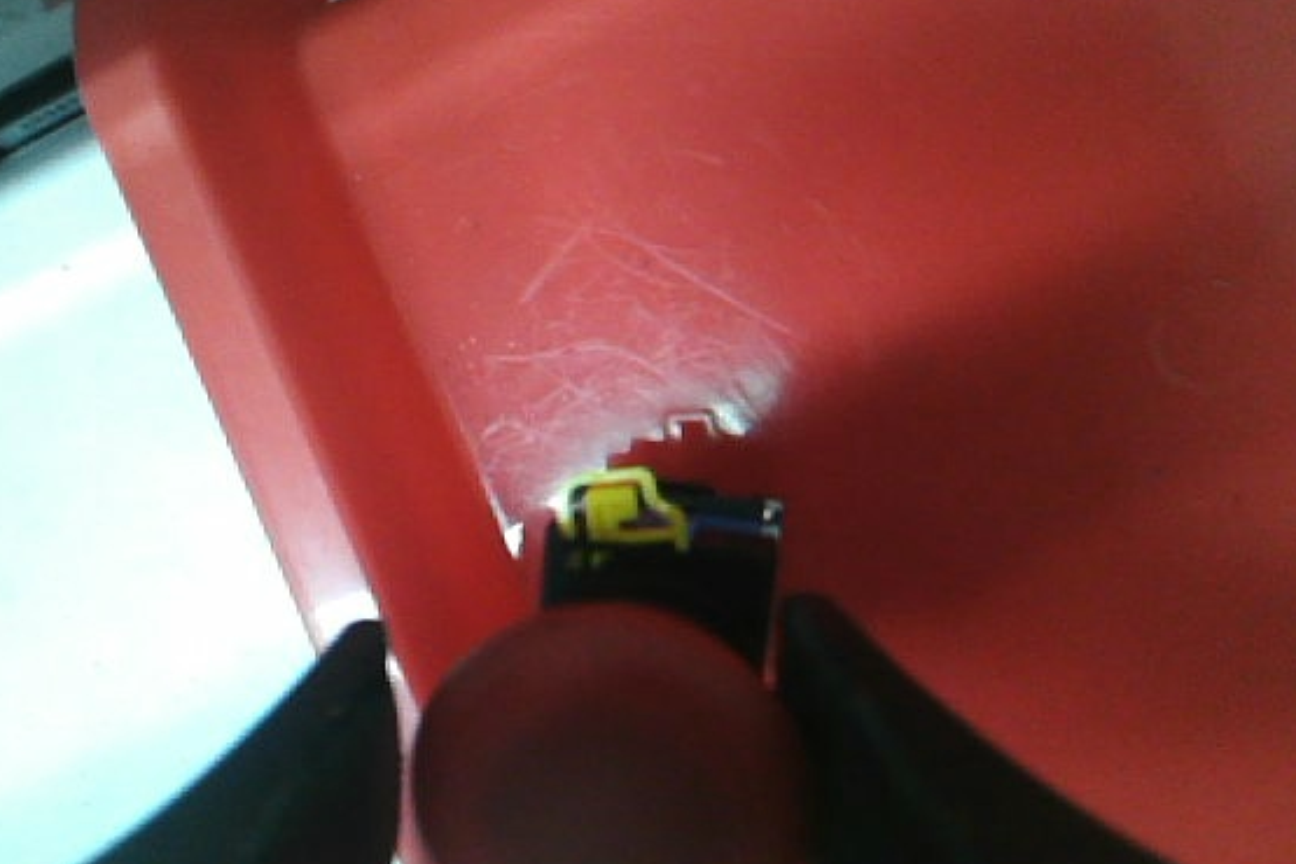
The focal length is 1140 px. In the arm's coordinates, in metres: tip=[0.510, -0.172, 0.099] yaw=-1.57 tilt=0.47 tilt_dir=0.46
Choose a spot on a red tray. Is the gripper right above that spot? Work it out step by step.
Red tray: pixel (900, 173)
Where the gripper would land: (595, 698)
Offset right in the picture ≈ 0.036 m
Offset up in the picture ≈ 0.065 m
Picture right, in the arm's axes = (cos(yaw), sin(yaw)) = (cos(-1.57), sin(-1.57)) = (0.001, -1.000)
Picture up, in the arm's axes = (-sin(yaw), cos(yaw)) = (1.000, 0.001)
Move = offset right × picture right + offset up × picture up = 0.036 × (0.001, -1.000) + 0.065 × (1.000, 0.001) = (0.065, -0.036) m
New position = tip + move = (0.510, -0.172) + (0.065, -0.036) = (0.575, -0.208) m
Length of the move = √(0.065² + (-0.036)²) = 0.074 m
Lined up (within 0.02 m)? 0.074 ≥ 0.02, so no
